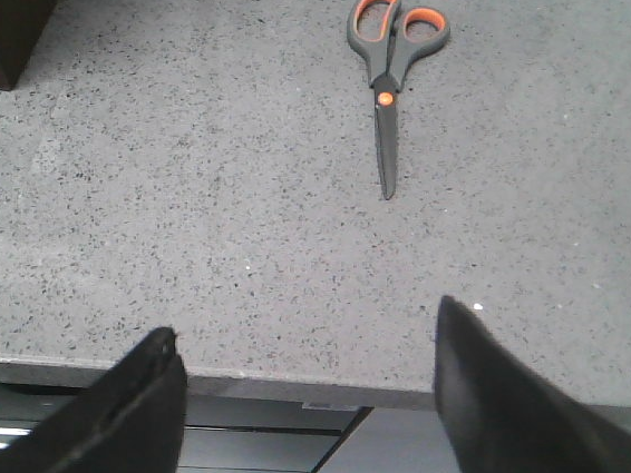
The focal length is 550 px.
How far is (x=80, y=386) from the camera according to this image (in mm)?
282

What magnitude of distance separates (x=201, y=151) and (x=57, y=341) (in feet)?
0.451

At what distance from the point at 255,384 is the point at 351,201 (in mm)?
124

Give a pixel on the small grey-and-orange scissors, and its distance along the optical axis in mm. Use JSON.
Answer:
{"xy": [391, 76], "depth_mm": 391}

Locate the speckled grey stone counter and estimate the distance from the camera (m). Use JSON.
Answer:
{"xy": [173, 205], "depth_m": 0.318}

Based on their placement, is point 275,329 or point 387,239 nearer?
point 275,329

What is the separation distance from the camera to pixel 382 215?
33.6 cm

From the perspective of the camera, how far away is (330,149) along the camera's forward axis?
1.171 feet

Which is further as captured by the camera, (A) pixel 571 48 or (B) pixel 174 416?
(A) pixel 571 48

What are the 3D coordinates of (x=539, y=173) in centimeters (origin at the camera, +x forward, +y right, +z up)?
(37.1, 14.9, 4.3)

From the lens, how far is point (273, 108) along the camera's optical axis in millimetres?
369

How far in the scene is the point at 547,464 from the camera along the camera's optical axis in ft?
0.230

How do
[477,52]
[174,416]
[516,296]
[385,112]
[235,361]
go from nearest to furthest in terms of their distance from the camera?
[174,416] < [235,361] < [516,296] < [385,112] < [477,52]

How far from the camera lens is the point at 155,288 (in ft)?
0.957

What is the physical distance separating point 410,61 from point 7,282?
0.301m

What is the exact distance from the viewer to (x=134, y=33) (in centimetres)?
38.5

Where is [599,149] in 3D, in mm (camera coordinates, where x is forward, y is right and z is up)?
(391, 199, 61)

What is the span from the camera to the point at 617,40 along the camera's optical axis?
46.0 centimetres

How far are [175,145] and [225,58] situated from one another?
0.087 meters
